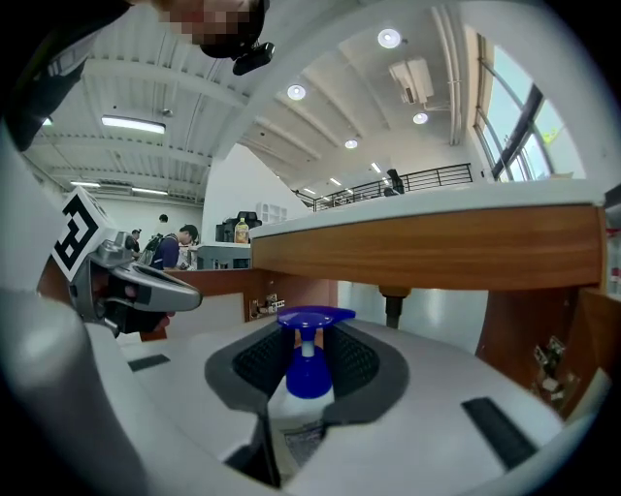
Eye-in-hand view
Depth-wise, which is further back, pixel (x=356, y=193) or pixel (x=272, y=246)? pixel (x=356, y=193)
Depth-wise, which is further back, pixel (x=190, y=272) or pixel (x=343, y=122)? pixel (x=343, y=122)
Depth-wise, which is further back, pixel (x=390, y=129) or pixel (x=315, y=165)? pixel (x=315, y=165)
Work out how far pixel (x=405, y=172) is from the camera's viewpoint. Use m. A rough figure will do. 5.2 meters
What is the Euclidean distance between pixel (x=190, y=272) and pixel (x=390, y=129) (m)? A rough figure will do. 8.0 meters
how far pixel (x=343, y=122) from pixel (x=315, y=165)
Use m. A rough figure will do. 3.2 meters
